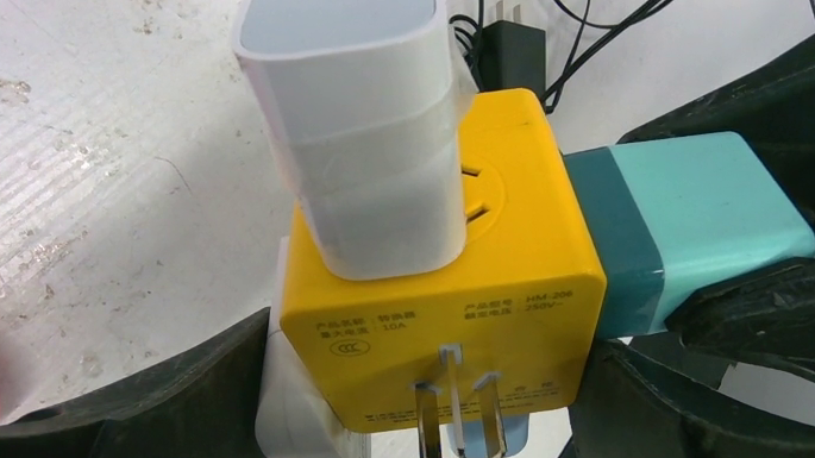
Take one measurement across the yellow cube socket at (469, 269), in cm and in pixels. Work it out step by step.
Actual size ~ 5.9 cm
Edges: (288, 336), (586, 227)
Size in the image = sqrt((586 - 288)**2 + (336 - 227)**2) = 317 px
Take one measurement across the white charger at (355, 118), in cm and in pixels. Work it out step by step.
Actual size ~ 2.6 cm
Edges: (271, 133), (457, 102)
Size in the image = sqrt((457 - 271)**2 + (133 - 102)**2) = 189 px
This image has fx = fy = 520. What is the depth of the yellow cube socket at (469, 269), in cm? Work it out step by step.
Depth = focal length * actual size / size in the image = 520 * 5.9 / 317 = 9.7 cm
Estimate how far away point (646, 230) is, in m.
0.104
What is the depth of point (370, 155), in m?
0.071
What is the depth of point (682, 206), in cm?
10.6
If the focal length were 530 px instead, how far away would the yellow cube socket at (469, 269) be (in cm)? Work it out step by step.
Depth = focal length * actual size / size in the image = 530 * 5.9 / 317 = 9.9 cm
